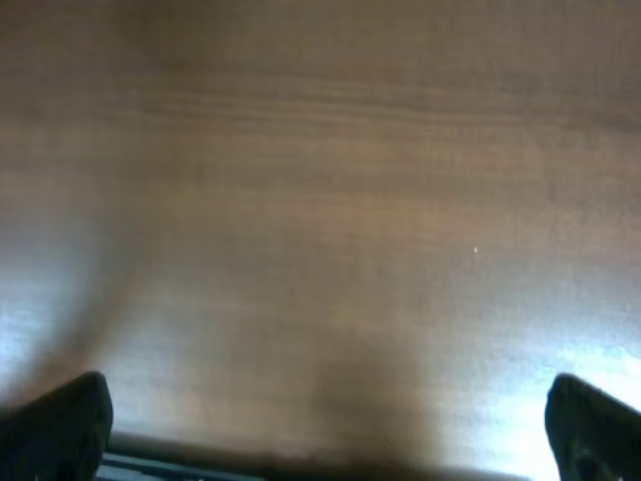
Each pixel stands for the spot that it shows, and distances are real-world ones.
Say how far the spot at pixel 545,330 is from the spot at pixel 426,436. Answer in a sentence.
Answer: The distance from the spot at pixel 545,330 to the spot at pixel 426,436 is 0.139 metres.
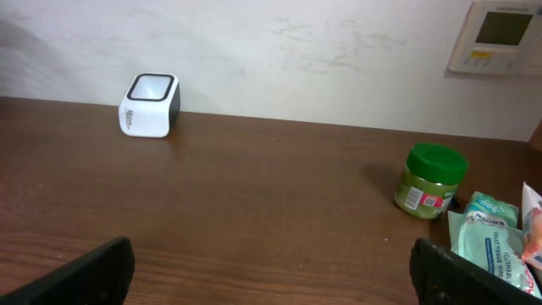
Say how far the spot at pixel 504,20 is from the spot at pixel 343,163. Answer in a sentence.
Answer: The distance from the spot at pixel 504,20 to the spot at pixel 343,163 is 0.405 metres.
